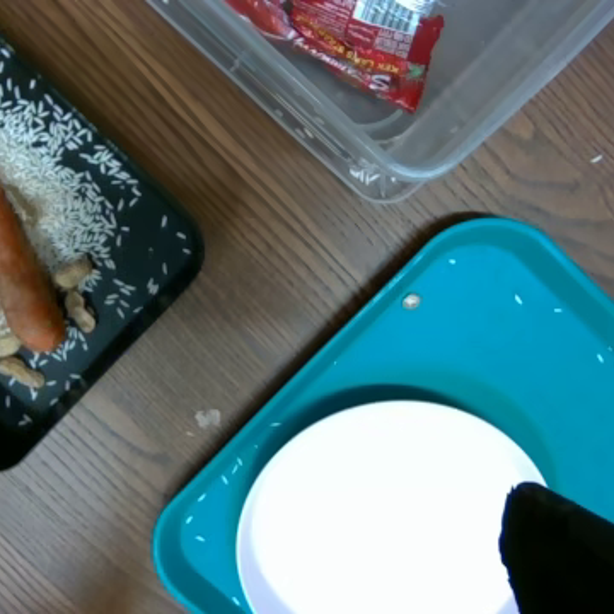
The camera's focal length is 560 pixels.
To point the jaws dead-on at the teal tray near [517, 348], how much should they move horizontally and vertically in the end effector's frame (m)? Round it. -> Right: 0.16 m; down: 0.09 m
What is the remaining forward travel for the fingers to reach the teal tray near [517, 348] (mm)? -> 205 mm
